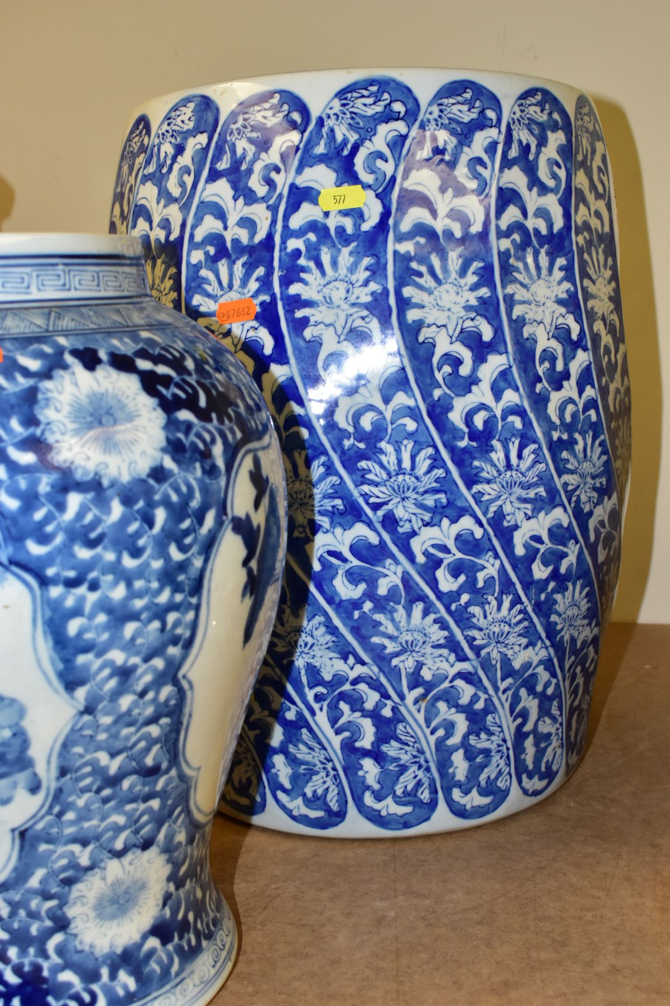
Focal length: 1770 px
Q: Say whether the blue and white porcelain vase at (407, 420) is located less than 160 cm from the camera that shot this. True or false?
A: True.
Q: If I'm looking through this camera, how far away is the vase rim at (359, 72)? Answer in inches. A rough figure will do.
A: 40 in.
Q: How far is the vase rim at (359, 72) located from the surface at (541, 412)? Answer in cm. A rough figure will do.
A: 23 cm.
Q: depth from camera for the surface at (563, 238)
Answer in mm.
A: 1066 mm.
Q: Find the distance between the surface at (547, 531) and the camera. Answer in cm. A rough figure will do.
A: 107 cm.
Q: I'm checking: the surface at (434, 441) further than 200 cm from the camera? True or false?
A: False.
